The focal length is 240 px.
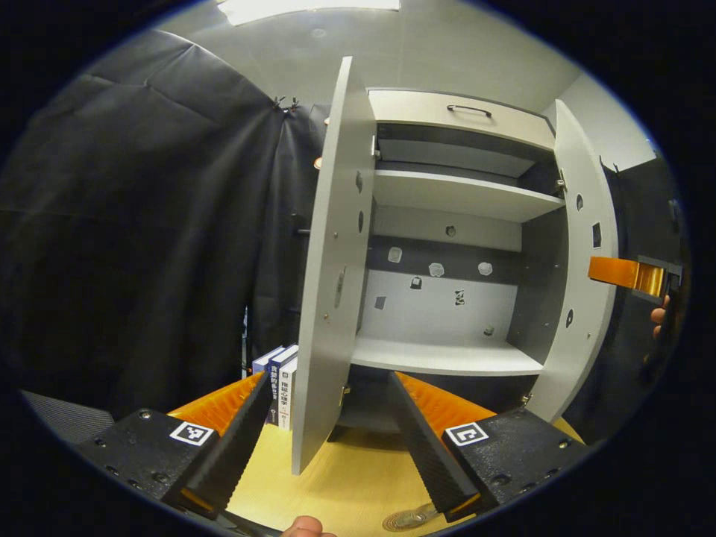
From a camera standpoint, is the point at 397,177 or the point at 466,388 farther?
the point at 466,388

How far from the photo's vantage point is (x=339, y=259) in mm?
272

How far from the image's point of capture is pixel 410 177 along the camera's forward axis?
47.1cm

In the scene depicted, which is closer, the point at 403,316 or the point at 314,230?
the point at 314,230

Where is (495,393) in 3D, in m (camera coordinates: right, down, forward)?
(0.411, 0.398, 0.512)

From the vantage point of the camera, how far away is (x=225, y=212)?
0.641 metres

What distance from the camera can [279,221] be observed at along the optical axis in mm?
842

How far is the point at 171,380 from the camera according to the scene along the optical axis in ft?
1.424

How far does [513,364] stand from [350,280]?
0.442 m

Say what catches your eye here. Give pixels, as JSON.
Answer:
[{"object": "wooden table", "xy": [347, 485]}]

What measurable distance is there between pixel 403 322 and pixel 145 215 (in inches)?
30.47

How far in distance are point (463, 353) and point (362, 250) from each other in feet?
1.265

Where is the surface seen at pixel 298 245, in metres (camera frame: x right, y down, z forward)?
(-0.217, -0.096, 0.856)

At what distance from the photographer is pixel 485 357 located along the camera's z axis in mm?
479

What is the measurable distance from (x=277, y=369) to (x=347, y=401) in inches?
7.73

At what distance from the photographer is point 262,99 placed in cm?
68.9

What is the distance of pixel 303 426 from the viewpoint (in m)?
0.205

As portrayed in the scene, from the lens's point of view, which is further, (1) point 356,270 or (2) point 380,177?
(2) point 380,177
